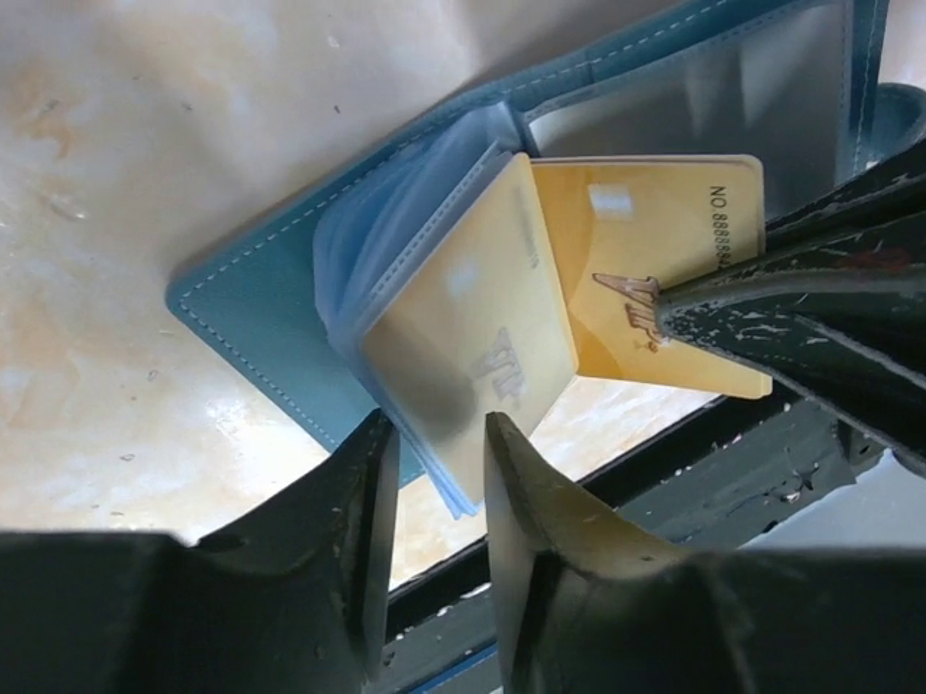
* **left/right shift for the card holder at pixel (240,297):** left: 44mm
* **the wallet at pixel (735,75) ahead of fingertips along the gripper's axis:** 35mm
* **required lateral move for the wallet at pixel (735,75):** right
